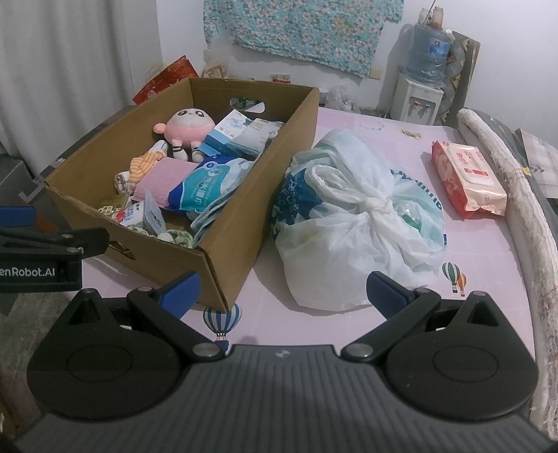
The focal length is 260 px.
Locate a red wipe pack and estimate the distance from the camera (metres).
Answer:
(465, 177), 0.367 metres

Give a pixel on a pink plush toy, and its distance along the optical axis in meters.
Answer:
(188, 129), 0.419 meters

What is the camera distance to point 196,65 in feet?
5.19

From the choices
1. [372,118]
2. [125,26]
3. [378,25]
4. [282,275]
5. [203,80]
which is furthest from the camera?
[378,25]

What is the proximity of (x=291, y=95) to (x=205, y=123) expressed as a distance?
16.7 cm

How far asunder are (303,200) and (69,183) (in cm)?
32.4

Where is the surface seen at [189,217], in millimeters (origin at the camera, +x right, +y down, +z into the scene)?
(-121, 7, 325)

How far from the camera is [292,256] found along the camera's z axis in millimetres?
252

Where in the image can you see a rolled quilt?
[516,195]

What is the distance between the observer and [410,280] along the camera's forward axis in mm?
247

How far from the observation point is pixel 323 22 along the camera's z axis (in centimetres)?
138.2

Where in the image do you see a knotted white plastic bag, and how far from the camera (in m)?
(355, 223), 0.239 m

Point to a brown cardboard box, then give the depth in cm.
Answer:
(230,229), 20.7 cm

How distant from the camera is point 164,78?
125.1 centimetres

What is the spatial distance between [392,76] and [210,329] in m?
1.89

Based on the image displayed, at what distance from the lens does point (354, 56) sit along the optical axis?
4.961 ft

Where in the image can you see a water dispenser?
[418, 101]

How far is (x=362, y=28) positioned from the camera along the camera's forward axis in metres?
1.36

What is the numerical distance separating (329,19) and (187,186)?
5.457ft

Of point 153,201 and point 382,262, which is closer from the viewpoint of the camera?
point 382,262

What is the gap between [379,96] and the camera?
1688 mm

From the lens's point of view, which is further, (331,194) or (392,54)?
(392,54)

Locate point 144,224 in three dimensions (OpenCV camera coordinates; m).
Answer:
(-0.165, 0.015, 0.280)
